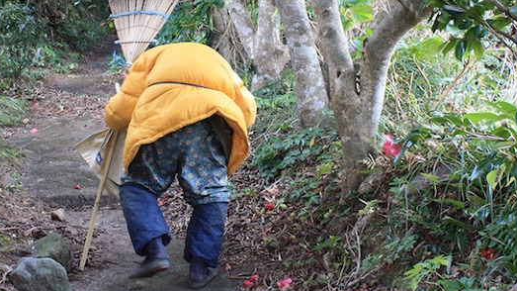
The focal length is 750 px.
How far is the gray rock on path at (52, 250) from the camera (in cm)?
493.8
